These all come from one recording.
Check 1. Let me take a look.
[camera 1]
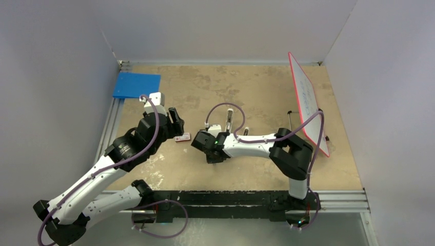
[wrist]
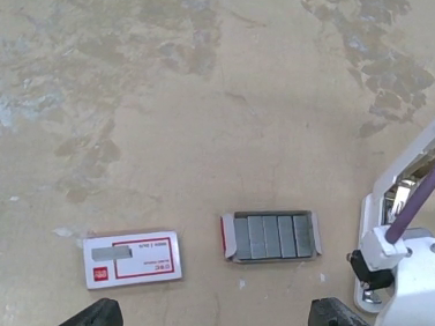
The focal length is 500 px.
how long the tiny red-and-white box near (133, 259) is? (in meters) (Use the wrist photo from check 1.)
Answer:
Maybe 0.067 m.
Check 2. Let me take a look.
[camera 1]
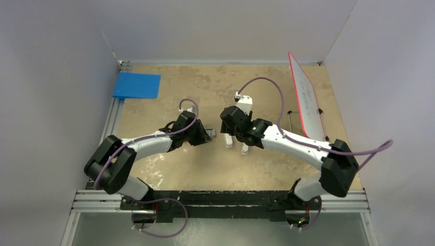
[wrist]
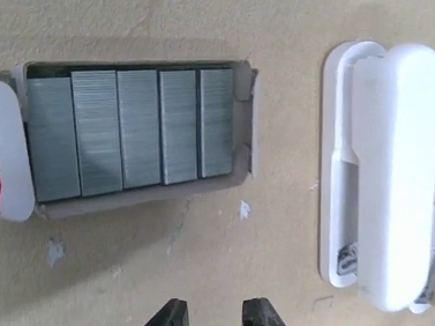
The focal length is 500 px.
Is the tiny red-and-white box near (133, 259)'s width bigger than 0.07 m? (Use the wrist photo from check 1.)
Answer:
no
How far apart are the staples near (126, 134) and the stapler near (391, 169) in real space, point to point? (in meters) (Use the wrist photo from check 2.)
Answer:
About 0.093 m.
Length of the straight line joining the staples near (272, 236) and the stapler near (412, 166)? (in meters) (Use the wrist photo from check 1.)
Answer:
Roughly 0.123 m in a straight line.
